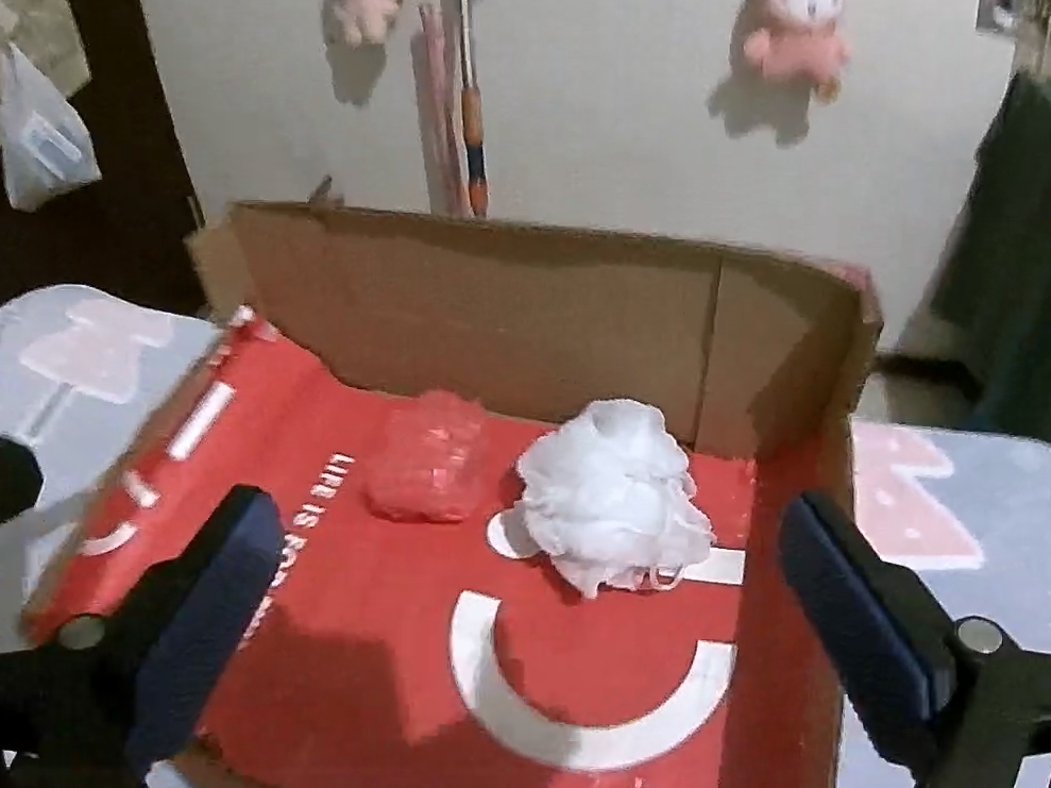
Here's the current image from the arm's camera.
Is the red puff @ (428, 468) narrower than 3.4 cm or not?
no
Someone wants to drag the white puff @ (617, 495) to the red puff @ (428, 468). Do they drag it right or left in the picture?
left
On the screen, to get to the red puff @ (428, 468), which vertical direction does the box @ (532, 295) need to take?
down
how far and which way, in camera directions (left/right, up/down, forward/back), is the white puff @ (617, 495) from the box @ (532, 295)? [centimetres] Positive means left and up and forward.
-3.7, -9.0, -5.3
